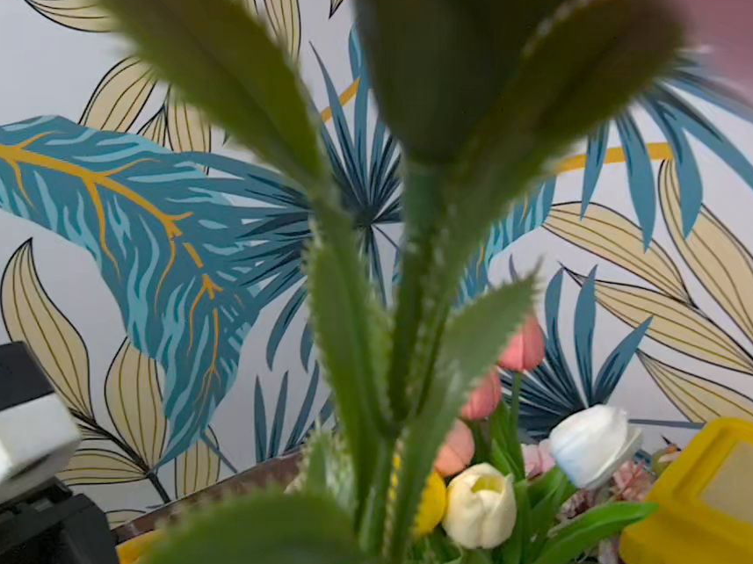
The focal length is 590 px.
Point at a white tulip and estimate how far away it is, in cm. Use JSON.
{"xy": [480, 517], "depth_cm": 27.4}
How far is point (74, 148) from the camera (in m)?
0.667
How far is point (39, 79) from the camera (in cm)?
63.3
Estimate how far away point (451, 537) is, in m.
0.290
